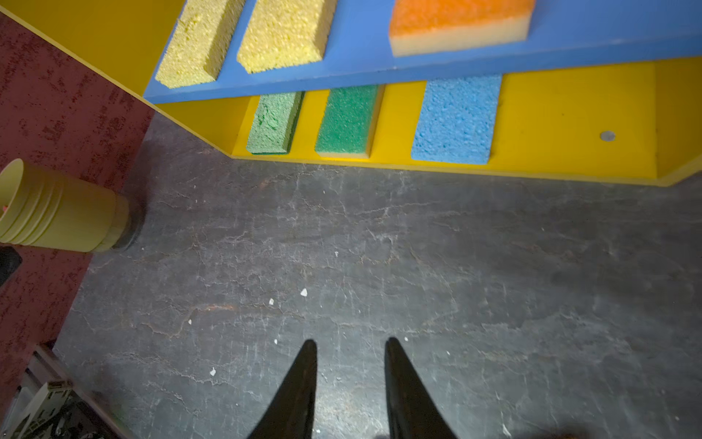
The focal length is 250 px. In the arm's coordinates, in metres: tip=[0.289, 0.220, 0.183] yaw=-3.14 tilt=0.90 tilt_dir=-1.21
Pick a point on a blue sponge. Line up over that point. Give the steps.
Blue sponge: at (459, 105)
Spot straight below the gripper: (415, 327)
Error right in the picture ≈ 0.071 m
Error up in the picture ≈ 0.202 m
Picture right, in the arm's axes = (cos(yaw), sin(yaw)) = (cos(-3.14), sin(-3.14)) = (-1.000, -0.002)
Picture up, in the arm's axes = (-sin(yaw), cos(yaw)) = (0.002, -1.000)
Move = error right × picture right + error up × picture up = 0.071 × (-1.000, -0.002) + 0.202 × (0.002, -1.000) = (-0.071, -0.202) m
Target = tip + move = (0.289, 0.220) + (-0.071, -0.202) = (0.218, 0.018) m
Length of the move = √((-0.071)² + (-0.202)²) = 0.214 m
Lined up before moving (within 0.02 m)? 0.214 ≥ 0.02, so no
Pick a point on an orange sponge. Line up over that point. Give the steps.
Orange sponge: at (432, 26)
Spot straight below the gripper: (415, 327)
Error right in the picture ≈ 0.050 m
Error up in the picture ≈ 0.149 m
Picture right, in the arm's axes = (cos(yaw), sin(yaw)) = (cos(-3.14), sin(-3.14)) = (-1.000, -0.002)
Picture up, in the arm's axes = (-sin(yaw), cos(yaw)) = (0.002, -1.000)
Move = error right × picture right + error up × picture up = 0.050 × (-1.000, -0.002) + 0.149 × (0.002, -1.000) = (-0.050, -0.149) m
Target = tip + move = (0.289, 0.220) + (-0.050, -0.149) = (0.239, 0.071) m
Length of the move = √((-0.050)² + (-0.149)²) = 0.157 m
Lined up before moving (within 0.02 m)? 0.157 ≥ 0.02, so no
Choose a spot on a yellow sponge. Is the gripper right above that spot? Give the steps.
Yellow sponge: at (286, 35)
Spot straight below the gripper: (415, 327)
Error right in the picture ≈ -0.049 m
Error up in the picture ≈ 0.195 m
Picture right, in the arm's axes = (cos(yaw), sin(yaw)) = (cos(-3.14), sin(-3.14)) = (-1.000, -0.002)
Picture up, in the arm's axes = (-sin(yaw), cos(yaw)) = (0.002, -1.000)
Move = error right × picture right + error up × picture up = -0.049 × (-1.000, -0.002) + 0.195 × (0.002, -1.000) = (0.049, -0.195) m
Target = tip + move = (0.289, 0.220) + (0.049, -0.195) = (0.338, 0.025) m
Length of the move = √(0.049² + (-0.195)²) = 0.201 m
Lined up (within 0.02 m)? 0.201 ≥ 0.02, so no
